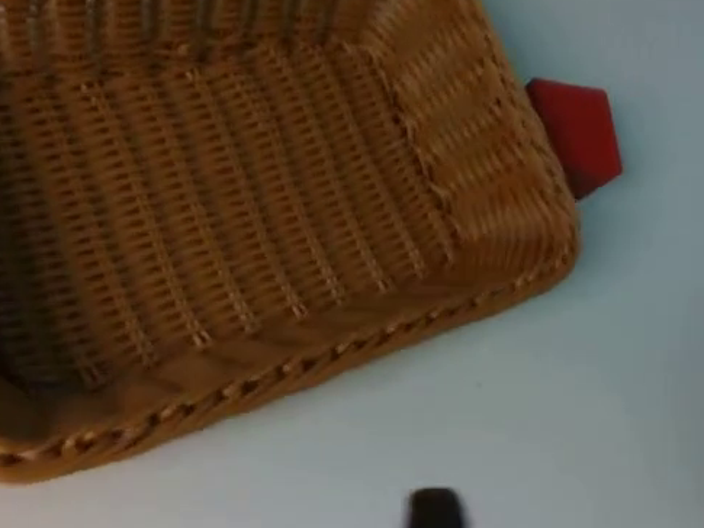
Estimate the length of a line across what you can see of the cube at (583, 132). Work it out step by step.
Actual size ≈ 6.2 cm
Opposite edges: (562, 83), (606, 183)
Size in pixels = sqrt((606 - 562)^2 + (183 - 83)^2) = 109 px
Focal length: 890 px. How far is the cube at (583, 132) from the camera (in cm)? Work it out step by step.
Depth = focal length * actual size / size in pixels = 890 * 6.2 / 109 = 50.6 cm
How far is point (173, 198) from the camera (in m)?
0.424
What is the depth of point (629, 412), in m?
0.491
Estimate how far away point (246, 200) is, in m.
0.439
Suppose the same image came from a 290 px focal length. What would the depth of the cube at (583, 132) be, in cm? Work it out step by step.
Depth = focal length * actual size / size in pixels = 290 * 6.2 / 109 = 16.5 cm
